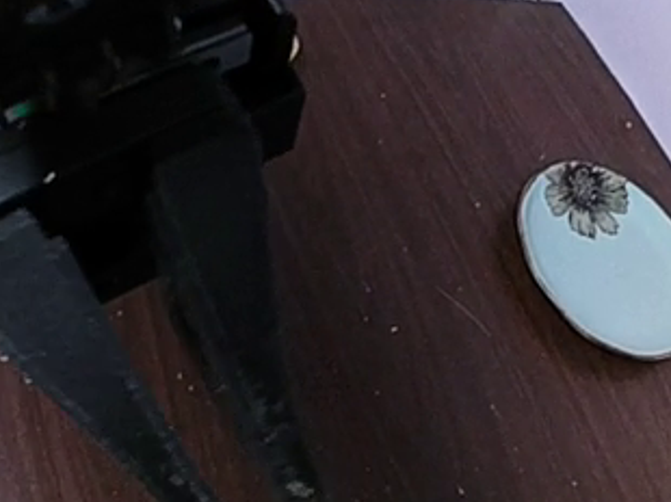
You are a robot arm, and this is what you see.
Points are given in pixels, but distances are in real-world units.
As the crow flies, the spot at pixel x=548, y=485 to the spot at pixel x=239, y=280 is 423 millimeters.
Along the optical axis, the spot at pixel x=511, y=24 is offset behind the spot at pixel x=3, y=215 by 662 millimeters.
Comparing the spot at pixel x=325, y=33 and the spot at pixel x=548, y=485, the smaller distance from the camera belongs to the spot at pixel x=548, y=485.
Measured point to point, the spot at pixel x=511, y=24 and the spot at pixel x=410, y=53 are 166 millimeters apart.
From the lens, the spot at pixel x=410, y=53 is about 686 millimeters away.
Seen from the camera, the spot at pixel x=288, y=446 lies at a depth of 122 millimeters.
